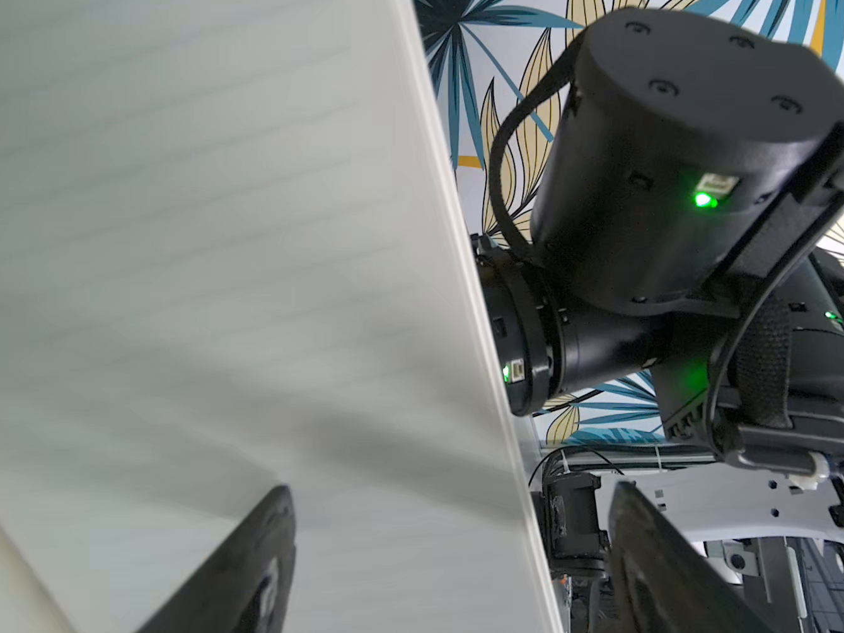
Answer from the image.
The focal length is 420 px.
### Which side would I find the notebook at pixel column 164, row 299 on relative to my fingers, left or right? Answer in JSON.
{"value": "left"}

